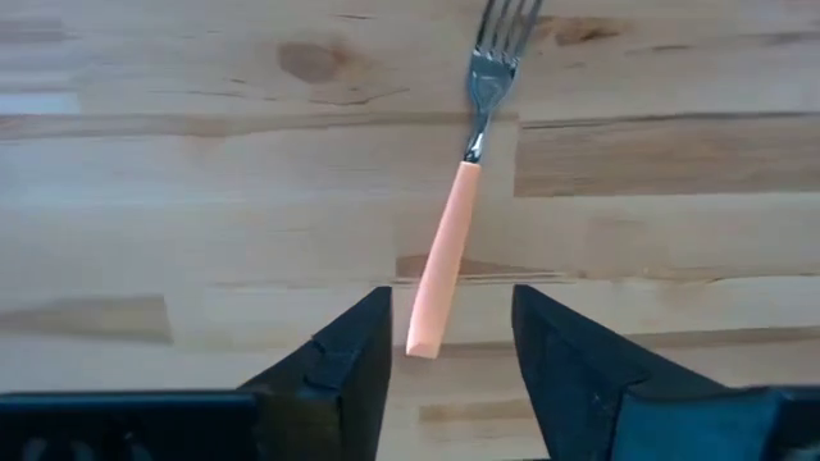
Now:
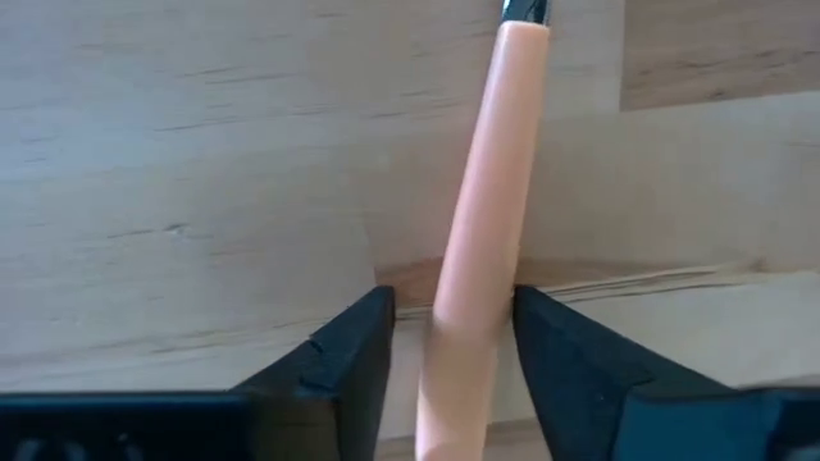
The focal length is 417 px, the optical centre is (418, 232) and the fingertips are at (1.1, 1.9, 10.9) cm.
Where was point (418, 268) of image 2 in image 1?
[417, 257]
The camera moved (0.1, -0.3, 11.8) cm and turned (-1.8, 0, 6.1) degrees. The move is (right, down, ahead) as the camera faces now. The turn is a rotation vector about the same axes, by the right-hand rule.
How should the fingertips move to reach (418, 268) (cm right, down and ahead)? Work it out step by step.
Match in image 1: (417, 257)
Lens distortion: small, but there's too little parallax to triangulate reliably
Depth ≈ 9.8 cm
Right of the camera = (x - centre x) · depth / focal length = (418 - 418) · 9.8 / 417 = 0.0 cm
Down from the camera = (y - centre y) · depth / focal length = (268 - 232) · 9.8 / 417 = 0.8 cm
From the fingertips = (right, down, depth) - fingertips = (0.0, 0.8, 9.8) - (1.1, 1.9, 10.9) = (-1.1, -1.1, -1.1) cm
Would the fingertips close on that exact spot? maybe
